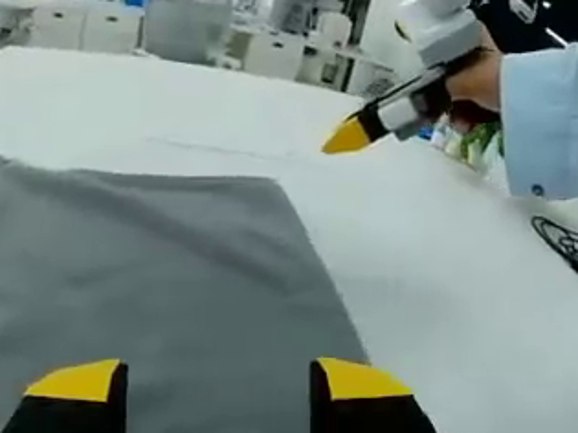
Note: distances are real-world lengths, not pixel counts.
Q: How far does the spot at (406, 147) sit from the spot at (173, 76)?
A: 23.0 inches
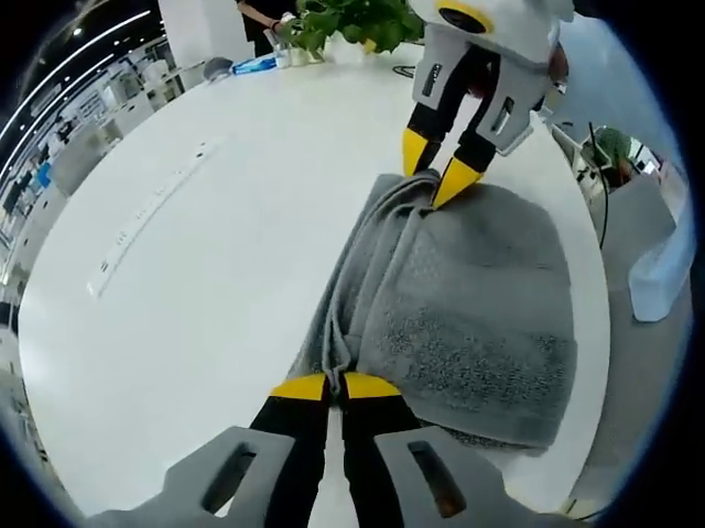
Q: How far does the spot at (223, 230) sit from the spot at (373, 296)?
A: 5.8 inches
